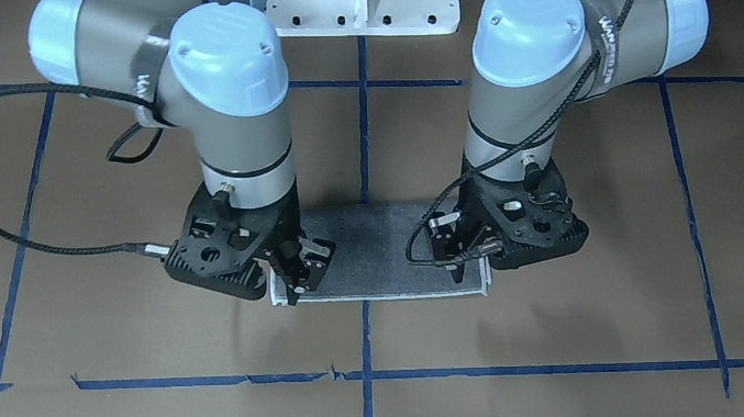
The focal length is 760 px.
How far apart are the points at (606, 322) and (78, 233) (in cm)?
62.2
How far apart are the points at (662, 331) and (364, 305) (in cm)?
34.3
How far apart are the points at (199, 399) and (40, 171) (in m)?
0.360
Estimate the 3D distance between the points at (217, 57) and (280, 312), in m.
0.395
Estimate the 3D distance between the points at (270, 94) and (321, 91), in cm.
46.3
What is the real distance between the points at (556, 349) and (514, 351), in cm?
4.7
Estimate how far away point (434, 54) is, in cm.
101.9
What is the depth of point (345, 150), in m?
0.952
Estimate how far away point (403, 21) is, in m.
1.024
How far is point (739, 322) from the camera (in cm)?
88.1
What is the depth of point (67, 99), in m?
0.963
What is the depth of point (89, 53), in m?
0.547
